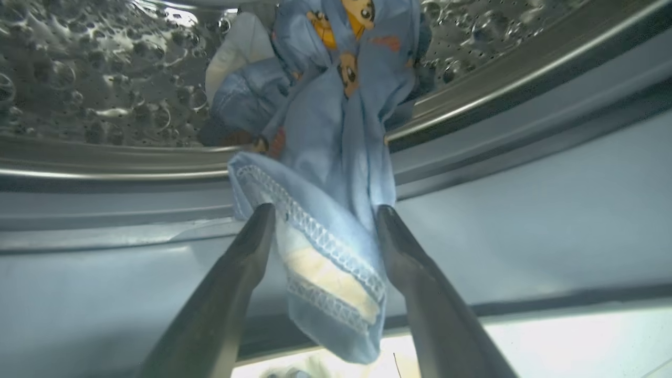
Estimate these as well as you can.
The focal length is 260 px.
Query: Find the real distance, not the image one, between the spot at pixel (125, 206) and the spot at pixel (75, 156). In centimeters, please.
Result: 3.6
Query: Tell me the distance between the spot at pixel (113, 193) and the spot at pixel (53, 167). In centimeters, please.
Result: 2.8
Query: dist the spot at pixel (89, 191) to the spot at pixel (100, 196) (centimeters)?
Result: 0.5
